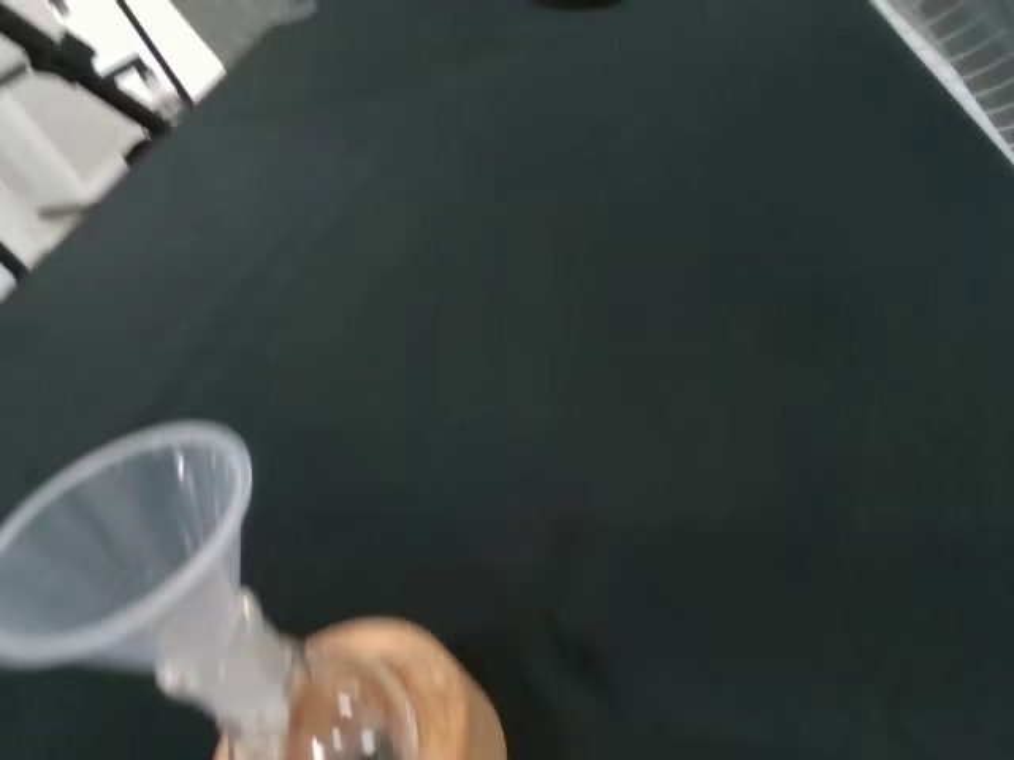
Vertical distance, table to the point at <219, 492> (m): 0.119
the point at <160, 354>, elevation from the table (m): 0.000
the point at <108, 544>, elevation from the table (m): 0.116
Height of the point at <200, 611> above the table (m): 0.116
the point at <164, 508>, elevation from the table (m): 0.115
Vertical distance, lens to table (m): 0.247
